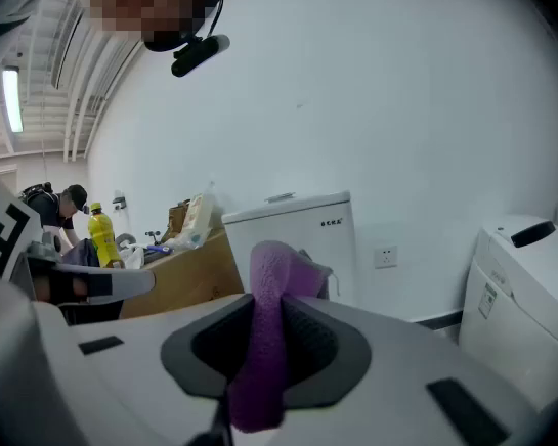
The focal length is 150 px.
From the viewpoint of this photo, the spot at pixel (204, 244) is 0.490 m away.
From the lens, the spot at pixel (141, 170) is about 0.921 m away.
In this image, the depth of the spot at pixel (234, 94) is roughly 0.562 m.
From the lens, the spot at pixel (224, 96) is about 0.580 m away.
Between the spot at pixel (254, 358) and the spot at pixel (243, 203), the greater distance from the camera belongs to the spot at pixel (243, 203).
The estimated distance from the spot at pixel (204, 244) to the spot at pixel (243, 203) is 0.251 m.
